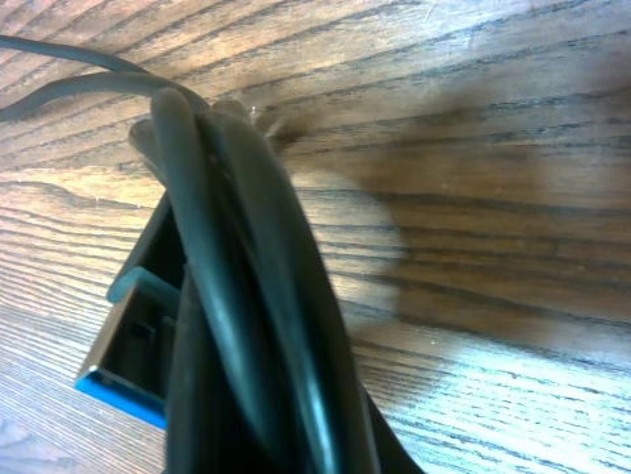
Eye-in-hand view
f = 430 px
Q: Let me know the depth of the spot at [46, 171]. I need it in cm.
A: 17.4 cm
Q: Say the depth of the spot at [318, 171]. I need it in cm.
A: 10.9 cm
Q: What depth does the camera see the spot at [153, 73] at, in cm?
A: 12.9 cm
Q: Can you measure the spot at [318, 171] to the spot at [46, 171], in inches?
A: 5.1 in
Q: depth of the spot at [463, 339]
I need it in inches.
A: 4.0 in
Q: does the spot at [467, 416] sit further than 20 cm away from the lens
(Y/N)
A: N
